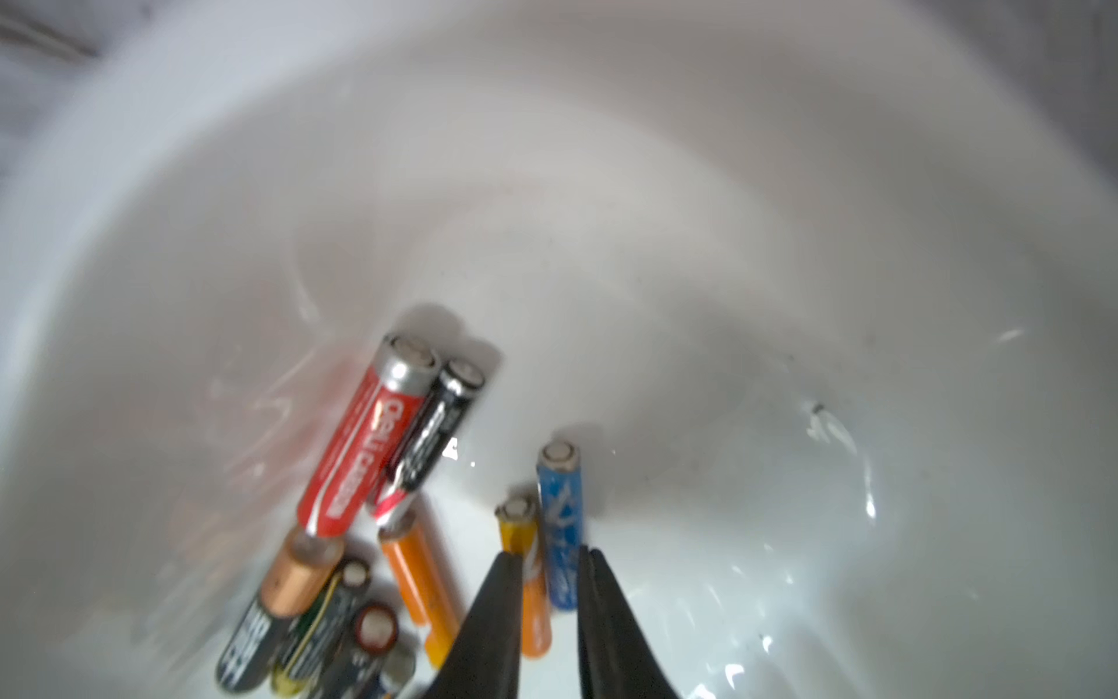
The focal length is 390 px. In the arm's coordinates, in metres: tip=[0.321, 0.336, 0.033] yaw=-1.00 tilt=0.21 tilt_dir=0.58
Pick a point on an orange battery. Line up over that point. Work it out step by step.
Orange battery: pixel (518, 513)
Going straight down, the gripper lands at: (553, 545)
Offset right in the picture ≈ -0.009 m
Offset up in the picture ≈ 0.008 m
Picture right, in the arm's axes = (cos(yaw), sin(yaw)) = (cos(-1.00), sin(-1.00)) = (0.540, -0.841)
Picture up, in the arm's axes = (-sin(yaw), cos(yaw)) = (0.841, 0.540)
Move = offset right × picture right + offset up × picture up = -0.009 × (0.540, -0.841) + 0.008 × (0.841, 0.540) = (0.002, 0.012) m
New position = tip + move = (0.321, 0.336) + (0.002, 0.012) = (0.323, 0.348) m
Length of the move = √(0.002² + 0.012²) = 0.012 m
Lined up before the move (within 0.02 m)? 0.012 < 0.02, so yes
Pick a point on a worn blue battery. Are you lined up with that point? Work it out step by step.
Worn blue battery: pixel (556, 467)
Going straight down, the gripper lands at: (553, 545)
Offset right in the picture ≈ 0.000 m
Offset up in the picture ≈ 0.022 m
Picture right, in the arm's axes = (cos(yaw), sin(yaw)) = (cos(-1.00), sin(-1.00)) = (0.540, -0.841)
Picture up, in the arm's axes = (-sin(yaw), cos(yaw)) = (0.841, 0.540)
Move = offset right × picture right + offset up × picture up = 0.000 × (0.540, -0.841) + 0.022 × (0.841, 0.540) = (0.019, 0.012) m
New position = tip + move = (0.321, 0.336) + (0.019, 0.012) = (0.340, 0.348) m
Length of the move = √(0.019² + 0.012²) = 0.022 m
Lined up (within 0.02 m)? 0.022 ≥ 0.02, so no
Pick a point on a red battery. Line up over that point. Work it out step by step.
Red battery: pixel (402, 372)
Going straight down, the gripper lands at: (553, 545)
Offset right in the picture ≈ -0.033 m
Offset up in the picture ≈ 0.046 m
Picture right, in the arm's axes = (cos(yaw), sin(yaw)) = (cos(-1.00), sin(-1.00)) = (0.540, -0.841)
Picture up, in the arm's axes = (-sin(yaw), cos(yaw)) = (0.841, 0.540)
Move = offset right × picture right + offset up × picture up = -0.033 × (0.540, -0.841) + 0.046 × (0.841, 0.540) = (0.021, 0.053) m
New position = tip + move = (0.321, 0.336) + (0.021, 0.053) = (0.342, 0.389) m
Length of the move = √(0.021² + 0.053²) = 0.057 m
Lined up before the move (within 0.02 m)? 0.057 ≥ 0.02, so no
